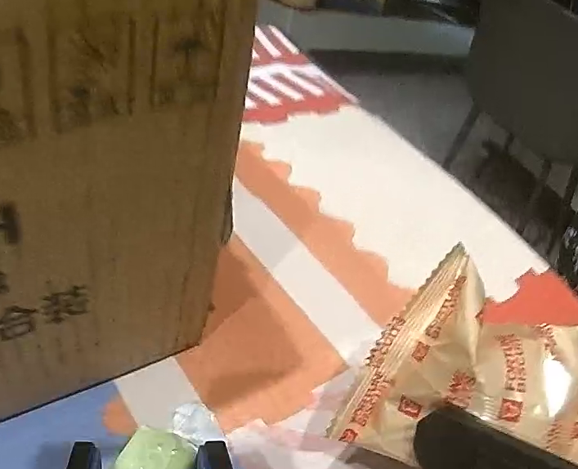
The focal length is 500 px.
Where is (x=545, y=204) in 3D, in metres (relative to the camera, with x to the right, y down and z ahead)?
(0.981, -0.152, 1.731)

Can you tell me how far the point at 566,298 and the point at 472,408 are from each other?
20.3cm

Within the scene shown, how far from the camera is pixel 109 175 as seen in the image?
0.360ft

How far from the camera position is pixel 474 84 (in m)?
1.422

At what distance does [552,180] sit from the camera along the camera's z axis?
6.036 feet

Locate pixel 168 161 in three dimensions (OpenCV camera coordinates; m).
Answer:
(-0.028, -0.018, 0.119)

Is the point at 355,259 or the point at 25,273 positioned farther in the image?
the point at 355,259

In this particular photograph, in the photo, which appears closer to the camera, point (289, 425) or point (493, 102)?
point (289, 425)

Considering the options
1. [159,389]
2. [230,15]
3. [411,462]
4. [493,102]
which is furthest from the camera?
[493,102]

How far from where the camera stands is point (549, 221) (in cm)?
167.3

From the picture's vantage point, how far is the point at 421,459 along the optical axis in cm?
12.8

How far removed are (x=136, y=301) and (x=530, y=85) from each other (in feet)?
4.468

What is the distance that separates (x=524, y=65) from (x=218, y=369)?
4.376ft

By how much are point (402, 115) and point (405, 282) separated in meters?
2.188

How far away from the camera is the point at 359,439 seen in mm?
140

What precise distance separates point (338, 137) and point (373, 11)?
228.7cm

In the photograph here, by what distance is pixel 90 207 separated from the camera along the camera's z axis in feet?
0.367

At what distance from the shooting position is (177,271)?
150mm

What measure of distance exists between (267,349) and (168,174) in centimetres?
10.1

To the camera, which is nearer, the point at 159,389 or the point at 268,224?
the point at 159,389

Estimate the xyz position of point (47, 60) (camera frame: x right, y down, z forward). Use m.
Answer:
(-0.042, -0.034, 0.082)

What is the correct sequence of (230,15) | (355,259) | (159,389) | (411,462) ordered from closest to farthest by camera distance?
1. (230,15)
2. (411,462)
3. (159,389)
4. (355,259)

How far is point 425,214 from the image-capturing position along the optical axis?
30.6 centimetres
